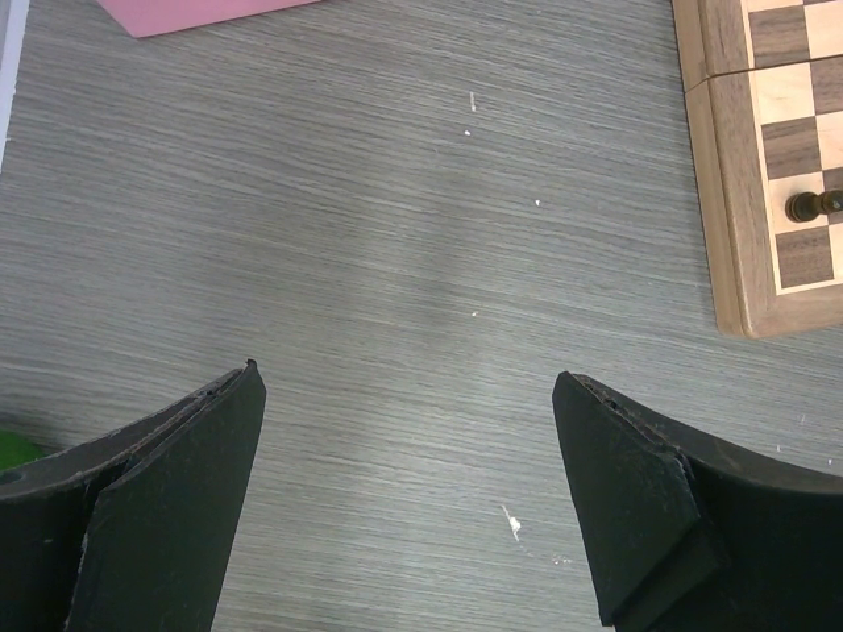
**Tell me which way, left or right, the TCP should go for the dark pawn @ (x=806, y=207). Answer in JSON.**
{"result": "right"}

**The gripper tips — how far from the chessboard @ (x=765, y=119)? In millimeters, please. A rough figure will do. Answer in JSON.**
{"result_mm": 256}

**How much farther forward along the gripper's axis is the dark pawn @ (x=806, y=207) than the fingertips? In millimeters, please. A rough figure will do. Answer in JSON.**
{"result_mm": 137}

